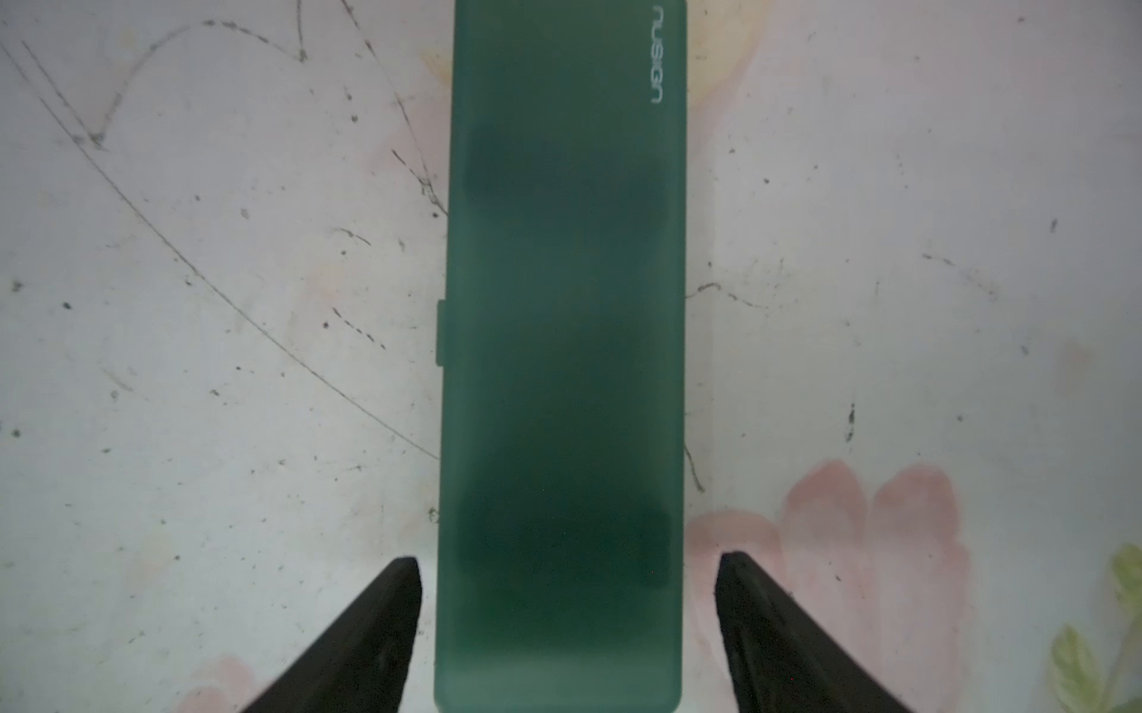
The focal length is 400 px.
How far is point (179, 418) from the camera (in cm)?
13.1
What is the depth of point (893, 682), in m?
0.140
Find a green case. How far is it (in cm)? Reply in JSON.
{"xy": [562, 309], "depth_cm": 11.2}
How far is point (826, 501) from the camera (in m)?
0.141
